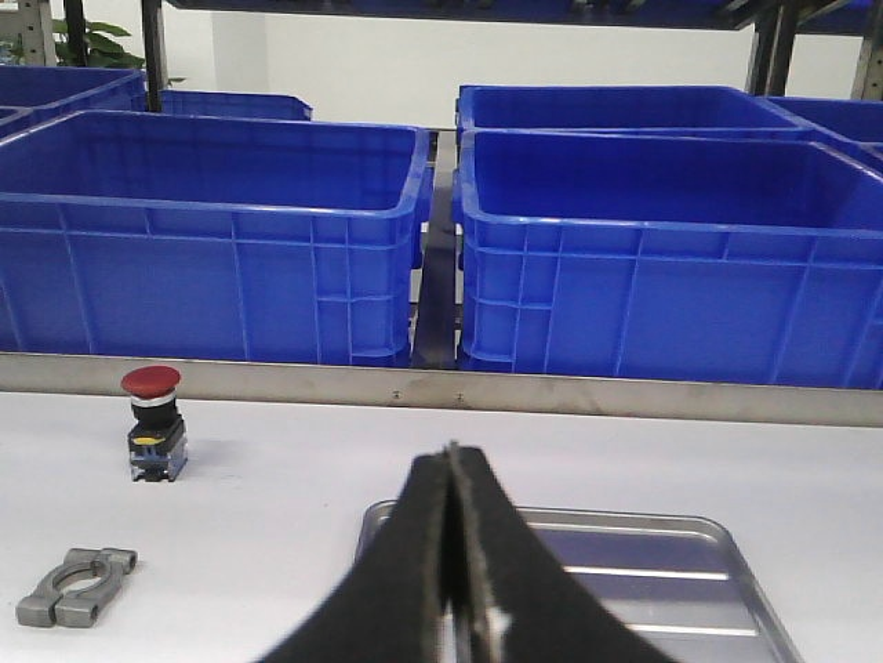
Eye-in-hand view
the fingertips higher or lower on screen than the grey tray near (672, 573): Higher
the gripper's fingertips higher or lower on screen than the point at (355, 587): Higher
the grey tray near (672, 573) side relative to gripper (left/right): Right
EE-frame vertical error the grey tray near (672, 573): Down: 217 millimetres
